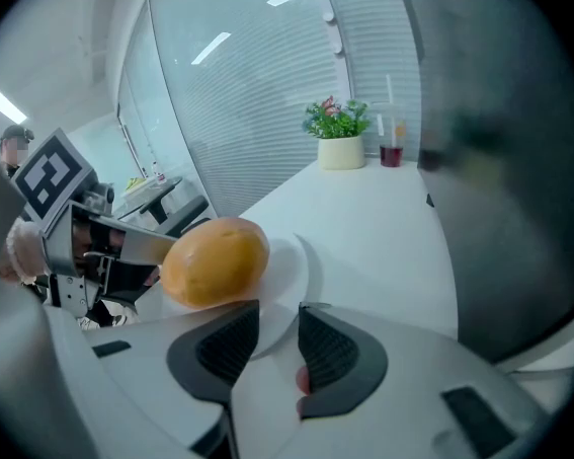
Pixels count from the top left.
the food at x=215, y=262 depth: 0.097 m
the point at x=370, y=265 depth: 0.137 m
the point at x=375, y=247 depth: 0.152 m
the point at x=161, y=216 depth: 0.706 m
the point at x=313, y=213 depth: 0.226 m
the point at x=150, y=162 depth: 1.609 m
